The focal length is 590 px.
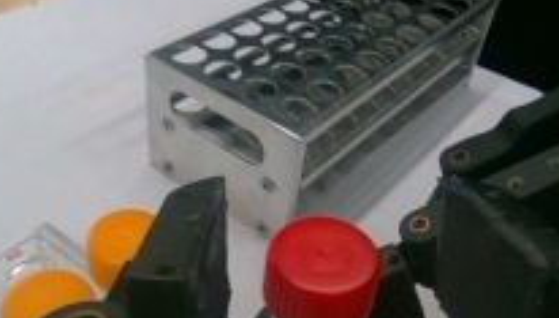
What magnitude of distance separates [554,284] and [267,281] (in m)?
0.052

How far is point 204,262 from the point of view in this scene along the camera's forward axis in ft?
0.269

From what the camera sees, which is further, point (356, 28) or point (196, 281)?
point (356, 28)

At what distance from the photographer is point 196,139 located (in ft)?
1.045

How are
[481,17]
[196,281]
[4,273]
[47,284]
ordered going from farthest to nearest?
[481,17] > [4,273] > [47,284] > [196,281]

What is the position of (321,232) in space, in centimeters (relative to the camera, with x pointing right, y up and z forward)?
(0.8, -1.4, 11.2)

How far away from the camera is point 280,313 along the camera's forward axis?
106 millimetres

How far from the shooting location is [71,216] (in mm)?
317

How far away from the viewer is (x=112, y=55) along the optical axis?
1.479 ft

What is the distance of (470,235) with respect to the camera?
0.094 meters

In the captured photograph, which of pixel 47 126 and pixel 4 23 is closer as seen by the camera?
pixel 47 126

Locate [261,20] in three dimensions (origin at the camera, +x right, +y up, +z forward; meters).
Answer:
(-0.011, 0.081, 0.359)

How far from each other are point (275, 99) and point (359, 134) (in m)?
0.060

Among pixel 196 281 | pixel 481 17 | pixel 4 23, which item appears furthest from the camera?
pixel 4 23

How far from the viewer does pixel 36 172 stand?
13.40 inches

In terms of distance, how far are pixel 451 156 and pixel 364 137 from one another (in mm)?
184

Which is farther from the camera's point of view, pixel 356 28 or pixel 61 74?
pixel 61 74

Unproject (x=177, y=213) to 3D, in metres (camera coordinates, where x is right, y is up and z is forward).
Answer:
(-0.016, -0.009, 0.094)

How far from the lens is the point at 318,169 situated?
0.992 feet

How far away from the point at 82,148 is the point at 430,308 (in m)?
0.224

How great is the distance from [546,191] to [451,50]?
0.277 meters

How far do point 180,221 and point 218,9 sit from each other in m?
0.463

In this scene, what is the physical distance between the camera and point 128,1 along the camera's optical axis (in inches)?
20.59
